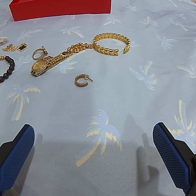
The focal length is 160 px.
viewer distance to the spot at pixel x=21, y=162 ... 0.088 m.
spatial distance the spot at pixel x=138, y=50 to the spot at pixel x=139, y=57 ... 0.020 m.
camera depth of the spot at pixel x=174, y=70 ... 0.203 m.
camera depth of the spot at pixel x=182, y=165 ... 0.069 m.
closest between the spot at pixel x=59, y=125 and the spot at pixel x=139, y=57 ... The spot at pixel x=59, y=125.
